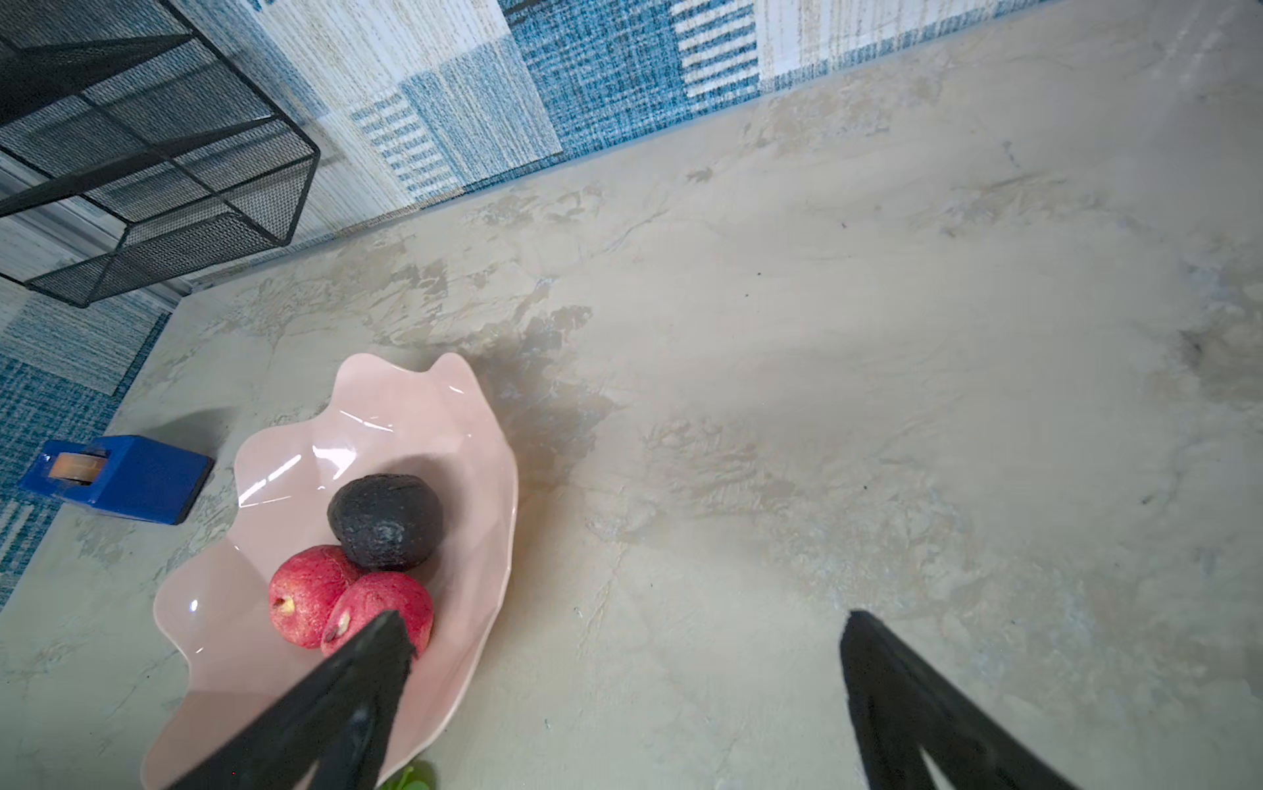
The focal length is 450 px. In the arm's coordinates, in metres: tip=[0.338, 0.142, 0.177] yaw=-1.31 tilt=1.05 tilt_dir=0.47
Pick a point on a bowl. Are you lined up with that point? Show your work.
Bowl: pixel (401, 421)
Going straight down, the gripper lands at: (728, 663)
Offset right in the image ~ -0.219 m
Offset up in the image ~ 0.149 m
Image right, in the arm's axes = (cos(yaw), sin(yaw)) = (cos(-1.31), sin(-1.31)) = (0.258, -0.966)
Image up, in the arm's axes = (-sin(yaw), cos(yaw)) = (0.966, 0.258)
Move = offset right * image right + offset up * image up = -0.219 * (0.258, -0.966) + 0.149 * (0.966, 0.258) = (0.087, 0.250) m
Goal = tip + move = (0.338, 0.142) + (0.087, 0.250) = (0.425, 0.392) m
Length of the move = sqrt(0.087**2 + 0.250**2) = 0.265 m
Lined up (within 0.02 m)? 0.265 >= 0.02, so no
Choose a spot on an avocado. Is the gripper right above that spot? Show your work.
Avocado: pixel (383, 511)
Going straight down, the gripper lands at: (728, 663)
Offset right in the image ~ -0.187 m
Offset up in the image ~ 0.075 m
Image right, in the arm's axes = (cos(yaw), sin(yaw)) = (cos(-1.31), sin(-1.31)) = (0.258, -0.966)
Image up, in the arm's axes = (-sin(yaw), cos(yaw)) = (0.966, 0.258)
Move = offset right * image right + offset up * image up = -0.187 * (0.258, -0.966) + 0.075 * (0.966, 0.258) = (0.024, 0.200) m
Goal = tip + move = (0.338, 0.142) + (0.024, 0.200) = (0.362, 0.342) m
Length of the move = sqrt(0.024**2 + 0.200**2) = 0.201 m
Lined up (within 0.02 m)? 0.201 >= 0.02, so no
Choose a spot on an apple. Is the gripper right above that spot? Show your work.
Apple: pixel (318, 574)
Going straight down, the gripper lands at: (728, 663)
Offset right in the image ~ -0.229 m
Offset up in the image ~ 0.045 m
Image right, in the arm's axes = (cos(yaw), sin(yaw)) = (cos(-1.31), sin(-1.31)) = (0.258, -0.966)
Image up, in the arm's axes = (-sin(yaw), cos(yaw)) = (0.966, 0.258)
Move = offset right * image right + offset up * image up = -0.229 * (0.258, -0.966) + 0.045 * (0.966, 0.258) = (-0.016, 0.233) m
Goal = tip + move = (0.338, 0.142) + (-0.016, 0.233) = (0.322, 0.375) m
Length of the move = sqrt((-0.016)**2 + 0.233**2) = 0.234 m
Lined up (within 0.02 m)? 0.234 >= 0.02, so no
